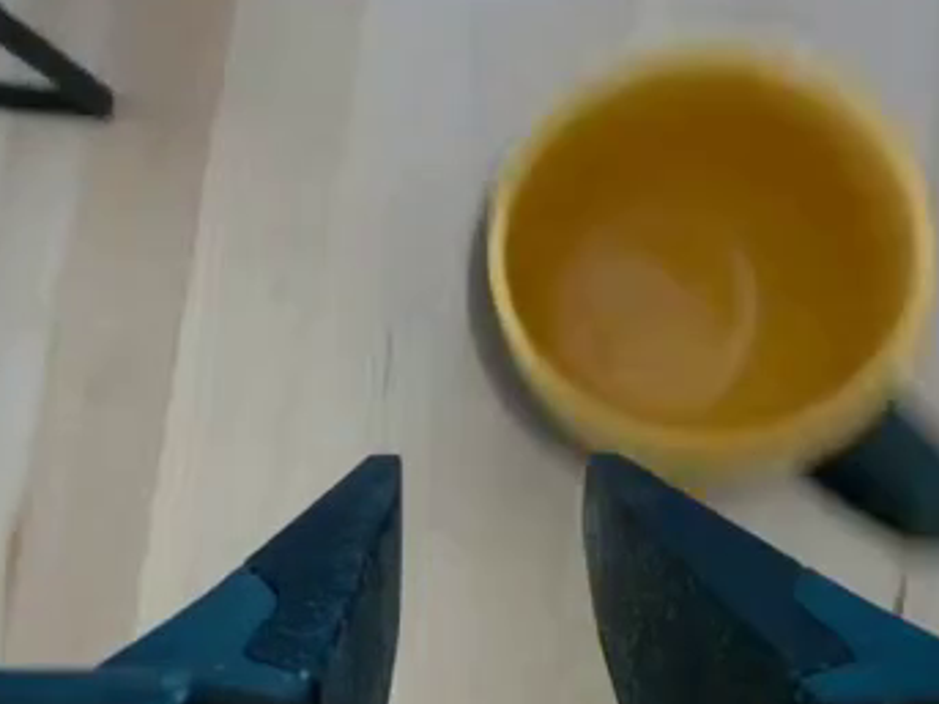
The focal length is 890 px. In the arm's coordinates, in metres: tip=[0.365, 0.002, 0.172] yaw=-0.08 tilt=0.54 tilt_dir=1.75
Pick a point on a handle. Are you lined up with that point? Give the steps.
Handle: at (902, 475)
Where the gripper would land: (525, 485)
Gap right in the picture ≈ 0.110 m
Gap up in the picture ≈ 0.003 m
Picture right, in the arm's axes = (cos(yaw), sin(yaw)) = (cos(-0.08), sin(-0.08)) = (0.997, -0.080)
Picture up, in the arm's axes = (-sin(yaw), cos(yaw)) = (0.080, 0.997)
Move = gap right × picture right + gap up × picture up = 0.110 × (0.997, -0.080) + 0.003 × (0.080, 0.997) = (0.110, -0.006) m
New position = tip + move = (0.365, 0.002) + (0.110, -0.006) = (0.475, -0.004) m
Length of the move = √(0.110² + (-0.006)²) = 0.110 m
Lined up (within 0.02 m)? 0.110 ≥ 0.02, so no
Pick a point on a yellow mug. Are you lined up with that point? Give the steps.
Yellow mug: at (713, 239)
Where the gripper would land: (525, 485)
Gap right in the picture ≈ 0.057 m
Gap up in the picture ≈ 0.073 m
Picture right, in the arm's axes = (cos(yaw), sin(yaw)) = (cos(-0.08), sin(-0.08)) = (0.997, -0.080)
Picture up, in the arm's axes = (-sin(yaw), cos(yaw)) = (0.080, 0.997)
Move = gap right × picture right + gap up × picture up = 0.057 × (0.997, -0.080) + 0.073 × (0.080, 0.997) = (0.063, 0.068) m
New position = tip + move = (0.365, 0.002) + (0.063, 0.068) = (0.428, 0.070) m
Length of the move = √(0.063² + 0.068²) = 0.093 m
Lined up (within 0.02 m)? 0.093 ≥ 0.02, so no
